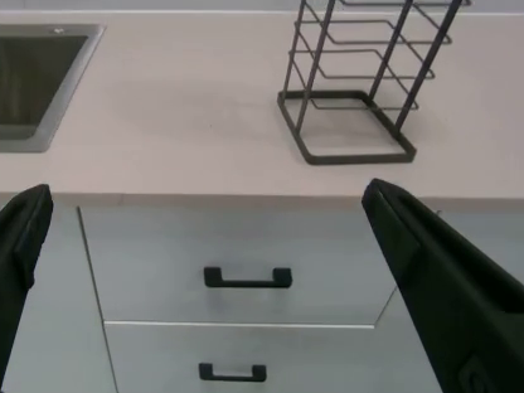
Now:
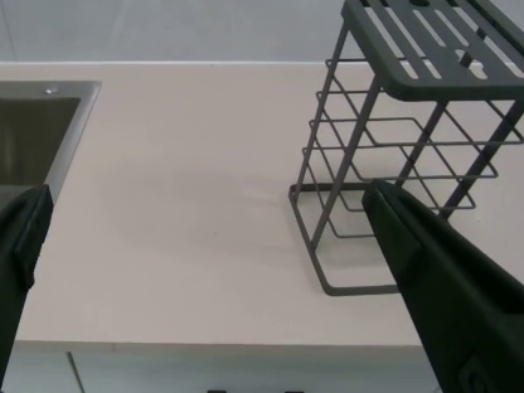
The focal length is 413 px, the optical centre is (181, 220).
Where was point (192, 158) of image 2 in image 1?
[189, 76]
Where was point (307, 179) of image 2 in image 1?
[294, 90]
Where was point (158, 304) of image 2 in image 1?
[159, 168]
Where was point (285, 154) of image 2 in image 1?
[274, 74]
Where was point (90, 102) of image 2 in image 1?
[95, 40]
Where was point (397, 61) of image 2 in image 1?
out of view
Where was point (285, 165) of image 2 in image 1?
[274, 81]
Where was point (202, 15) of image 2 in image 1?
out of view
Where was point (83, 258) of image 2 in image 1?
[93, 139]
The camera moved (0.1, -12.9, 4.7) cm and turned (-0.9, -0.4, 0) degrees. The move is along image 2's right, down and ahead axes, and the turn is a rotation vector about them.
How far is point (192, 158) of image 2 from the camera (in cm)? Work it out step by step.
Match in image 1: (189, 76)
Lens distortion: small
Without the rotation = (189, 76) rotated by (0.9, 0.4, 0) degrees = (192, 69)
Shift in y = 69 - 158 = -89 px
Pixels from centre = 69 - 220 = -151 px
Depth = (focal length · move down - pixels from centre · move ahead) / shift = (413 · (-12.9) - (-151) · 4.7) / (-89) = (-5327.7 - (-709.7)) / (-89) = -4618 / (-89) = 51.9 cm
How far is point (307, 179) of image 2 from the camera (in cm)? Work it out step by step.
Match in image 1: (294, 90)
Lens distortion: small
Without the rotation = (294, 90) rotated by (0.9, 0.4, 0) degrees = (298, 83)
Shift in y = 83 - 179 = -96 px
Pixels from centre = 83 - 220 = -137 px
Depth = (focal length · move down - pixels from centre · move ahead) / shift = (413 · (-12.9) - (-137) · 4.7) / (-96) = (-5327.7 - (-643.9)) / (-96) = -4683.8 / (-96) = 48.8 cm
